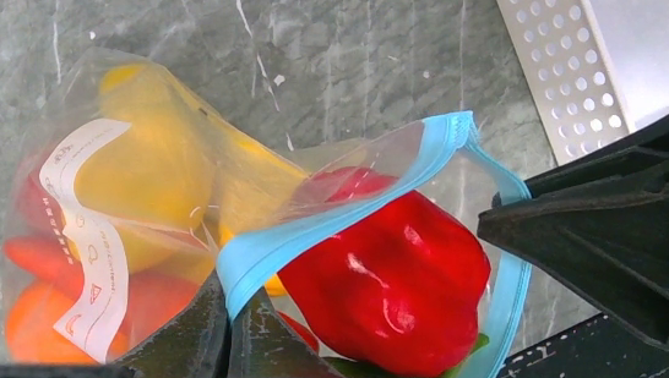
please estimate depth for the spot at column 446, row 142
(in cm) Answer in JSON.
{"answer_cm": 17.5}
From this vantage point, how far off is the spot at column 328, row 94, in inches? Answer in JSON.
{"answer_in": 15.0}
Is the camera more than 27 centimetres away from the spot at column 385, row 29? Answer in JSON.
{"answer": true}
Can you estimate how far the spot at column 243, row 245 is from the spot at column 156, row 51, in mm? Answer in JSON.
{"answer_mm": 269}
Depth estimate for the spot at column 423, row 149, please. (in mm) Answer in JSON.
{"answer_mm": 173}
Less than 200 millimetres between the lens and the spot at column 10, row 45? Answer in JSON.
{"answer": false}
